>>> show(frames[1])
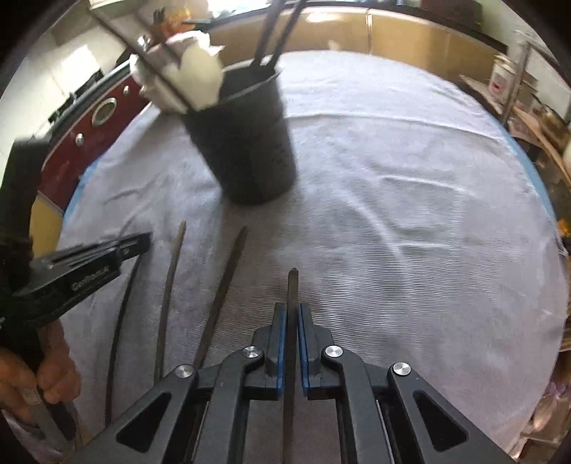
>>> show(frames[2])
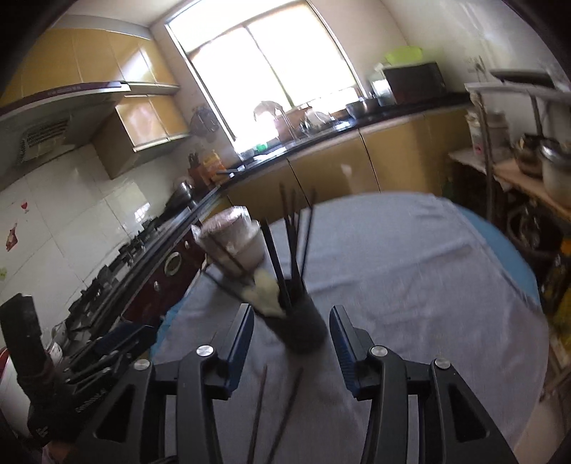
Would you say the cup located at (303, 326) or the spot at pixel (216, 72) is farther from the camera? the spot at pixel (216, 72)
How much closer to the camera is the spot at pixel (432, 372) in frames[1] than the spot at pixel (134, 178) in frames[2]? 43.5 inches
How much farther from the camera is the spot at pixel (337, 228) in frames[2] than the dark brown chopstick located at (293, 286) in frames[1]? 17.1 inches
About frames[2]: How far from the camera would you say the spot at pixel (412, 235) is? around 16.4 inches
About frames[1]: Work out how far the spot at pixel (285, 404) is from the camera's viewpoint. around 4.6 inches
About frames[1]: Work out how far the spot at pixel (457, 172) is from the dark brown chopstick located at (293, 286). around 8.2 inches
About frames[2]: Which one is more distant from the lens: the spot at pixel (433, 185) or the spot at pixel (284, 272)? the spot at pixel (433, 185)
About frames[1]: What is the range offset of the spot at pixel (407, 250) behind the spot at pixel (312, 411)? around 1.3 inches
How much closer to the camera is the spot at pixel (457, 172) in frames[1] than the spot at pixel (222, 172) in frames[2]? 41.8 inches
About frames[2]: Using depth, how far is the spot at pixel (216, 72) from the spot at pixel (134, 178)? around 43.0 inches
